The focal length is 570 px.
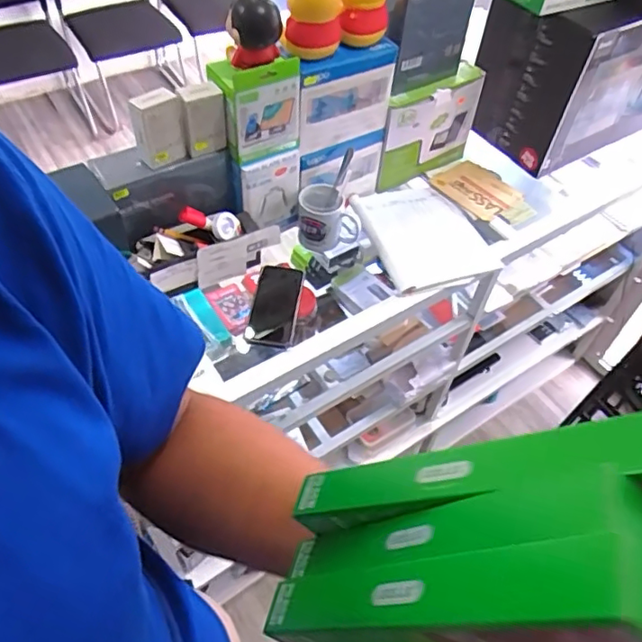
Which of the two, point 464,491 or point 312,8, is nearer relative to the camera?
point 464,491

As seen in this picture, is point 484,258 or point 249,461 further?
point 484,258

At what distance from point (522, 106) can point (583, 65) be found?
16.3 centimetres

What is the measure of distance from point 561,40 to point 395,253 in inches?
19.38

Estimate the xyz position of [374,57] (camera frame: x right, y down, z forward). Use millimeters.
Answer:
(84, -419, 879)

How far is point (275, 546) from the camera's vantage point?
0.369m

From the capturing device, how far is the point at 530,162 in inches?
46.90

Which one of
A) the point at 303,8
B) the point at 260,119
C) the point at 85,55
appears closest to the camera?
the point at 303,8

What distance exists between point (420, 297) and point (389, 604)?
0.817 m

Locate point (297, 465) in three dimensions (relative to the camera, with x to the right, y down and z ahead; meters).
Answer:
(-0.015, 0.095, 0.387)

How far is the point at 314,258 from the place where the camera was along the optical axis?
1278mm

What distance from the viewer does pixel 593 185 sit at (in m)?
1.636

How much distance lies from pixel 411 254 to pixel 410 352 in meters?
0.296

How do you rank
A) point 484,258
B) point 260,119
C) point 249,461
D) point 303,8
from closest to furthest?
1. point 249,461
2. point 303,8
3. point 260,119
4. point 484,258

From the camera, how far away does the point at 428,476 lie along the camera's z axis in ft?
0.750

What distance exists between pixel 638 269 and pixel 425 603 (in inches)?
74.72

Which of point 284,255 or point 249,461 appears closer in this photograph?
point 249,461

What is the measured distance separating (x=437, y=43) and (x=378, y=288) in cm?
52.1

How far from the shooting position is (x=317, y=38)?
811 millimetres

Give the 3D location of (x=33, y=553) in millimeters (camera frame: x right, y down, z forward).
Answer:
(-92, 74, 192)

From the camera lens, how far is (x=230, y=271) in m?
0.986

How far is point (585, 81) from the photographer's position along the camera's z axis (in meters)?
1.036

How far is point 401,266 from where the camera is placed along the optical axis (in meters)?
1.027
